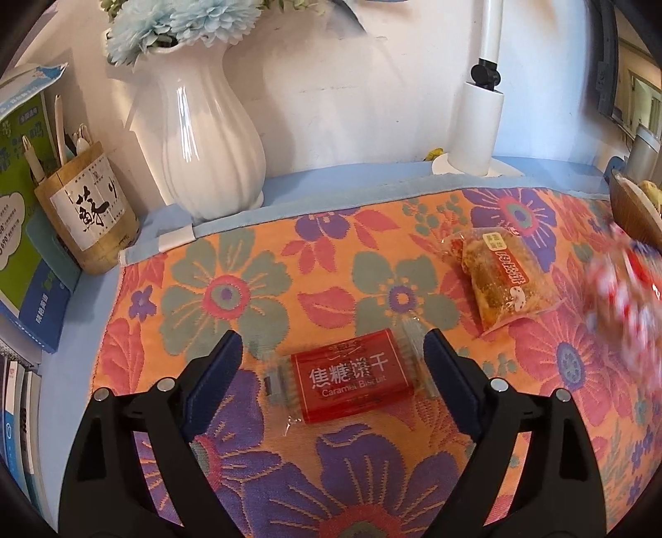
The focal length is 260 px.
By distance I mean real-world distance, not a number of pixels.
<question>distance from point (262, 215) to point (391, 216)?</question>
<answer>10.4cm.</answer>
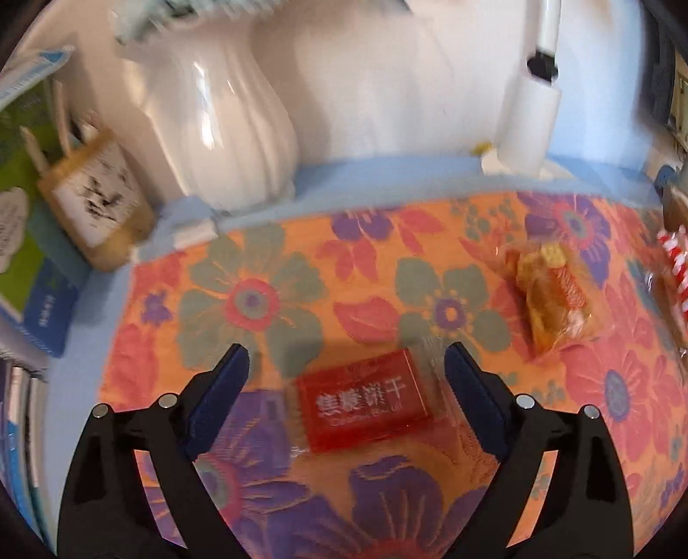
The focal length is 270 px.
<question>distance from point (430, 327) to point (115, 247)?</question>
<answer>26.5cm.</answer>
